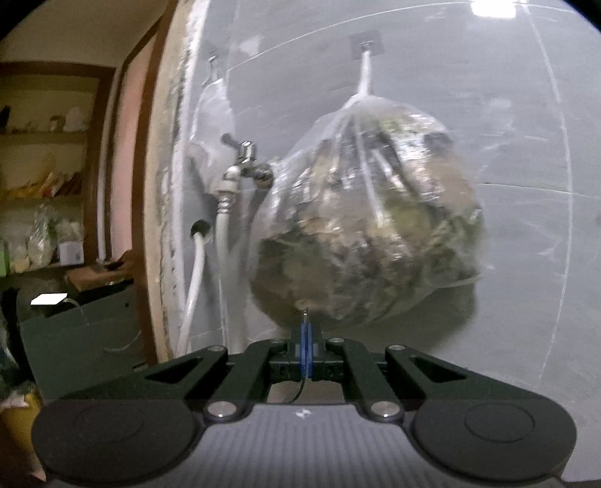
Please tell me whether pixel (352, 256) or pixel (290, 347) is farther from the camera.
Farther: pixel (352, 256)
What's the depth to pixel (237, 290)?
56.2cm from the camera.
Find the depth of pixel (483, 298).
That's 29.4cm.
